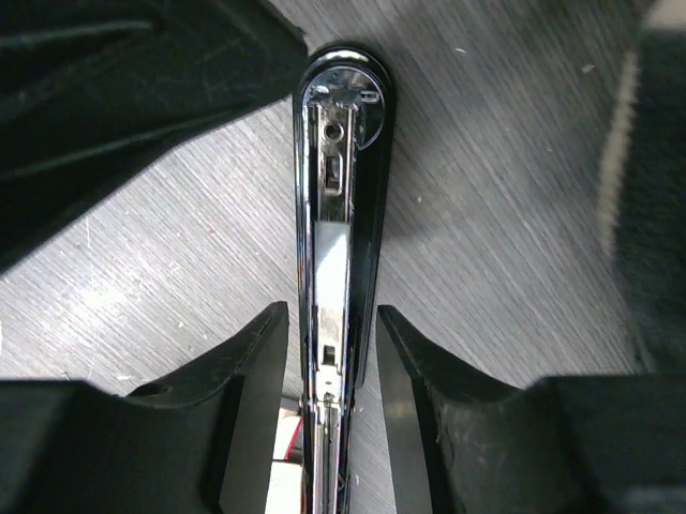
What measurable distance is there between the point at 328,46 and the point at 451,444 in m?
0.133

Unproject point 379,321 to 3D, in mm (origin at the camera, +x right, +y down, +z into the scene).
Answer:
(14, 19, 134)

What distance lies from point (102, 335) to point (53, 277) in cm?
3.8

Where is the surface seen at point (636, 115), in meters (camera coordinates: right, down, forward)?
(0.049, -0.024, 0.068)

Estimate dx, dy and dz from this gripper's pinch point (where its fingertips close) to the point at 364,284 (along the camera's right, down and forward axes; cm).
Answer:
(1.3, -0.9, 1.9)

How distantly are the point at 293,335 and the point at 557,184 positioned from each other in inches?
5.26

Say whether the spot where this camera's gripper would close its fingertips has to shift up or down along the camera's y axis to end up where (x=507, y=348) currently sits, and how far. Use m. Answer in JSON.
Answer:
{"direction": "down", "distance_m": 0.023}

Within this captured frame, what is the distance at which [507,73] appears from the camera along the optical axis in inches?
5.64

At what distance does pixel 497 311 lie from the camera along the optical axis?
0.623 ft

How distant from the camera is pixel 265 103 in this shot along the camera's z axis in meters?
0.085

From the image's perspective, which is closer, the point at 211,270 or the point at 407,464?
the point at 407,464

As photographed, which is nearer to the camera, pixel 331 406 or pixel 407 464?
pixel 407 464

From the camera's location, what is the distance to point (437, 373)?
0.275 feet

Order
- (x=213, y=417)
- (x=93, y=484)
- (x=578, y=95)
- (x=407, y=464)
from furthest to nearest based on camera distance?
(x=578, y=95) → (x=407, y=464) → (x=213, y=417) → (x=93, y=484)

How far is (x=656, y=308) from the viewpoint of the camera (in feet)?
0.254

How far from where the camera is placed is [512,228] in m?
0.170

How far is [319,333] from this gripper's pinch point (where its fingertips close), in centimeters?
2.4

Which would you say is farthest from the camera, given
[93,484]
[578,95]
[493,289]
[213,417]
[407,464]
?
[493,289]

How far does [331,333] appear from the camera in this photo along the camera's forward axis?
0.556ft

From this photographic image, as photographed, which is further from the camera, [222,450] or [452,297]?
[452,297]

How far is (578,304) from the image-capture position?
0.184 metres

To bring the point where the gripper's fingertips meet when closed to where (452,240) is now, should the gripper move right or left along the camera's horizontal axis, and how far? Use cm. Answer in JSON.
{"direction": "right", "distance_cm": 5.0}

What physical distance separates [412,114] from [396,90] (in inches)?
0.40

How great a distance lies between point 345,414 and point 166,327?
0.327 ft

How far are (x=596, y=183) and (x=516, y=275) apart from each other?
0.047 meters

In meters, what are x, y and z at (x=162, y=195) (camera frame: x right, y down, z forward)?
(-0.074, -0.028, 0.177)

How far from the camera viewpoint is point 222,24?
6.0cm
